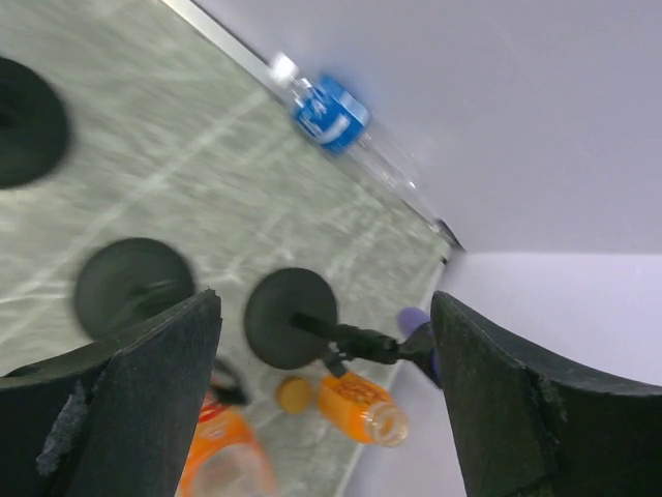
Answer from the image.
<question>As the frame is displayed, does the white cap at <283, 69> sit down or up from the bottle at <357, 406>?
[A] up [B] down</question>
<answer>[A] up</answer>
<question>I need the bottle lined up with the gripper without moving the gripper. Should I move it left or right, as it appears in the image?
[A] left [B] right</question>
<answer>[A] left</answer>
<question>In the camera image, which side of the white cap at <283, 69> is the gripper on: left or right?
[A] left [B] right</question>
<answer>[B] right</answer>
<question>Would a 48 cm advance along the gripper axis leave the fingertips short of the level of the white cap at <283, 69>?
[A] Yes [B] No</question>
<answer>[B] No</answer>
